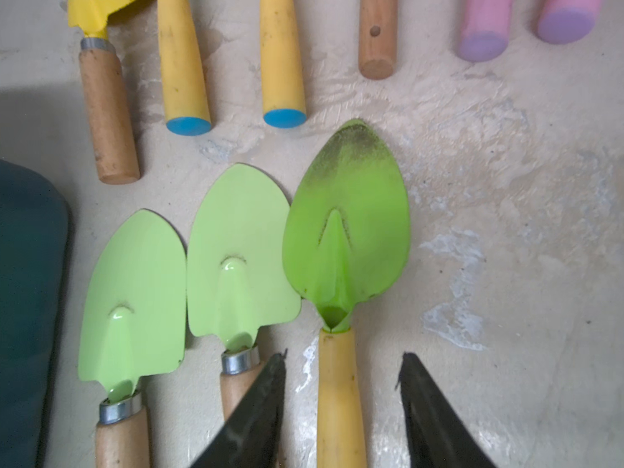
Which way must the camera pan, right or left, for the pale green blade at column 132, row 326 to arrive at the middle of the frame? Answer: left
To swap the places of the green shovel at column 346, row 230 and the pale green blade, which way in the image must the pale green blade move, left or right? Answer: right
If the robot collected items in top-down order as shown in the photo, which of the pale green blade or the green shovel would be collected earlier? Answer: the green shovel
